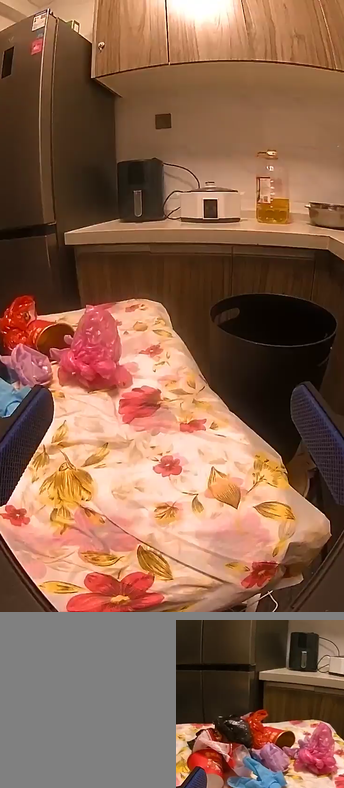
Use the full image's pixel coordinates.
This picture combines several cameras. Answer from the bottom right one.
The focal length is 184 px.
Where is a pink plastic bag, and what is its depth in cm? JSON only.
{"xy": [318, 749], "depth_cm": 40.2}
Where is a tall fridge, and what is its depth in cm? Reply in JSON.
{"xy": [223, 621], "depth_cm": 94.9}
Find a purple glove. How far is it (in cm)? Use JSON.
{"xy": [272, 757], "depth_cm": 38.7}
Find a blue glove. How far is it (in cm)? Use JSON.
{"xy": [263, 783], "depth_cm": 32.9}
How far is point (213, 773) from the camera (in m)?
0.313
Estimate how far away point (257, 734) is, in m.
0.455
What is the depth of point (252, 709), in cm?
110.9
